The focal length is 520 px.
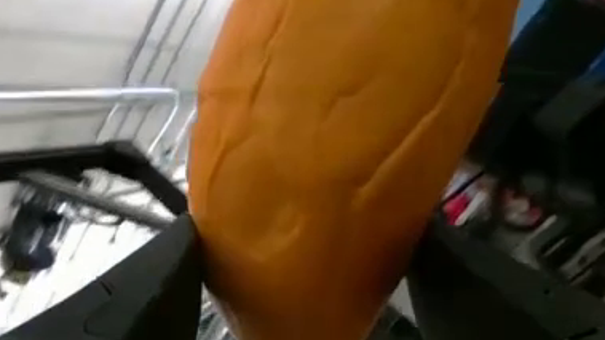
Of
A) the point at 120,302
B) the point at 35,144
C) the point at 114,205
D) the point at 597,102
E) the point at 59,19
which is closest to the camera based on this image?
the point at 120,302

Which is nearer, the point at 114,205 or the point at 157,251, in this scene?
the point at 157,251

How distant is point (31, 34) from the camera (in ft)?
6.943

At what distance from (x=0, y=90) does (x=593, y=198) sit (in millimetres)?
2426

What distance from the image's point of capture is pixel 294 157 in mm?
85

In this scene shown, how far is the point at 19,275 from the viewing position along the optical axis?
2726 millimetres

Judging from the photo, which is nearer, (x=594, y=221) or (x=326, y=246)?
(x=326, y=246)

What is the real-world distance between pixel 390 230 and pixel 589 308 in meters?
0.031

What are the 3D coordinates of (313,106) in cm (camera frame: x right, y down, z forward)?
(0.2, -1.0, 8.4)

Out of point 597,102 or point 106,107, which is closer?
point 597,102

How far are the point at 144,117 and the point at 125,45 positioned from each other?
2.201 feet

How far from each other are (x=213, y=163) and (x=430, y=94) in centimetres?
3.8

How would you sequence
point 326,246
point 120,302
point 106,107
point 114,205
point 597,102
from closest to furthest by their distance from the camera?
point 120,302 → point 326,246 → point 597,102 → point 114,205 → point 106,107

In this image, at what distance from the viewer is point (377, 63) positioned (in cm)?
8.3

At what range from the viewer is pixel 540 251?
37.8 centimetres

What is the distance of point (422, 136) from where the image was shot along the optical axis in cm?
8.5

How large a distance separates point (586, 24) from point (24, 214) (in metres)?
4.168

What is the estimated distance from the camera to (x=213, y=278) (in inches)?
3.82

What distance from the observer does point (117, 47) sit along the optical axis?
8.556 ft

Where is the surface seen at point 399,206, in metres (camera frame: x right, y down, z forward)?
(0.016, 0.006, 0.089)

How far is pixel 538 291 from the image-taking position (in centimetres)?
7.4

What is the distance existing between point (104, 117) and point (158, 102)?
437 millimetres

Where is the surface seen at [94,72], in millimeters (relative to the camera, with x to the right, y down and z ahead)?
(-1098, -513, 2607)
